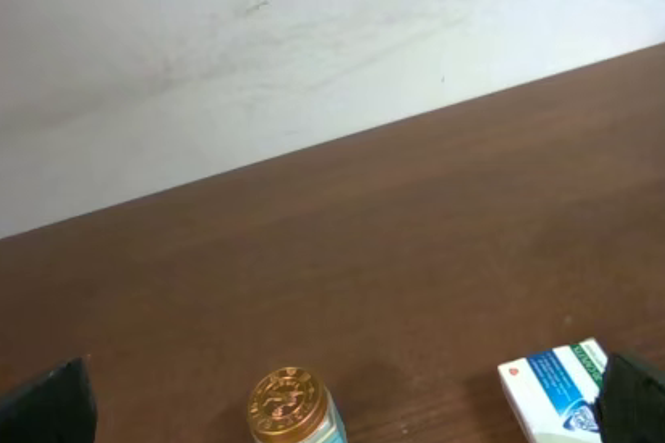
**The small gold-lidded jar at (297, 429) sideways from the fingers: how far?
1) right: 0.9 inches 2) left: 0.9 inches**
2

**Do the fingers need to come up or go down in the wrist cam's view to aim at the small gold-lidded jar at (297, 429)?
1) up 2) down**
2

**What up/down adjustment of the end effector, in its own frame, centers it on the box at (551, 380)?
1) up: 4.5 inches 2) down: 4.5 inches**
2

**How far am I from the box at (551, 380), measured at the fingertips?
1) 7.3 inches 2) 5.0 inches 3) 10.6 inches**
1

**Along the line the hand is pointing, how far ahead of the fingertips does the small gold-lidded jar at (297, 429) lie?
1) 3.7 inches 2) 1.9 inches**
1

